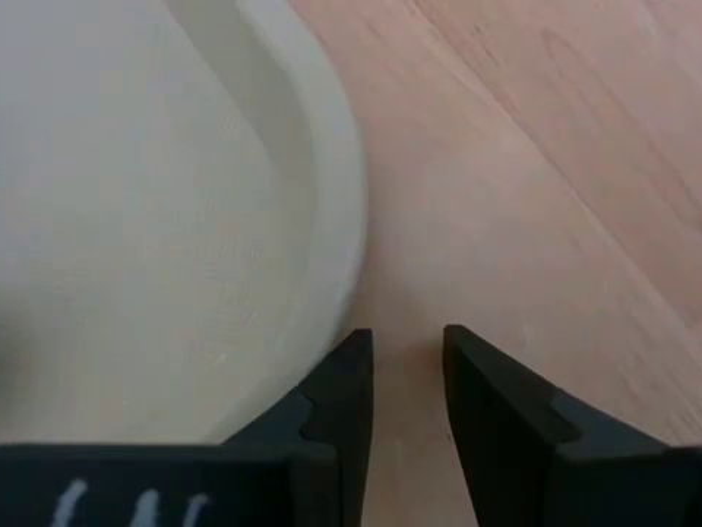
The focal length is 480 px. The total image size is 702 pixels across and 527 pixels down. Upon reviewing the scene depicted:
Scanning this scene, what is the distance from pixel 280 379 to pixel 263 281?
25mm

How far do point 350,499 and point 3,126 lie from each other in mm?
137

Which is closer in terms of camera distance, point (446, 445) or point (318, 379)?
point (318, 379)

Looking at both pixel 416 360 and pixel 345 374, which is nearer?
pixel 345 374

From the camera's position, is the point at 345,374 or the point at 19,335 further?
the point at 19,335

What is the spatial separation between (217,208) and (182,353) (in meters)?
0.038

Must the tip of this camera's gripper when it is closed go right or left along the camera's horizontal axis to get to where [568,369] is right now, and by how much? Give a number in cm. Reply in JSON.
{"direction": "right", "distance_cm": 3.6}

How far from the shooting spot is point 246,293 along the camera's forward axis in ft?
0.383

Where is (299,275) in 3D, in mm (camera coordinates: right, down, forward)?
(-12, 3, 111)

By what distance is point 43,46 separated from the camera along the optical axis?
134mm

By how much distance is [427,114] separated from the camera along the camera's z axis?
4.52 inches

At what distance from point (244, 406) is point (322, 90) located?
0.249 feet

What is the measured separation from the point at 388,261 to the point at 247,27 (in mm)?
69

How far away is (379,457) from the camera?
0.106m

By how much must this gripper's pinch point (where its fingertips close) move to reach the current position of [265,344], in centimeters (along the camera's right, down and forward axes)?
(-3.3, 0.0, 0.2)

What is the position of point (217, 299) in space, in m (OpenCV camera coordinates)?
(-0.033, 0.009, 0.118)

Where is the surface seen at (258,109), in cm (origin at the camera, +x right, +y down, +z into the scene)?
(-2.4, -4.0, 12.3)

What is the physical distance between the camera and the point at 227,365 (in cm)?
11.3

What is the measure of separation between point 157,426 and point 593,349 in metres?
0.102

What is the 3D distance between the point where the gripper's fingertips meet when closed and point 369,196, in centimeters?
3.6

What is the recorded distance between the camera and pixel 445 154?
0.113 metres

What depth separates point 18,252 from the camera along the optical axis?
0.126m

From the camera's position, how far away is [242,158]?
12.4 centimetres

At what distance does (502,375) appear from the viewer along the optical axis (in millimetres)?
78
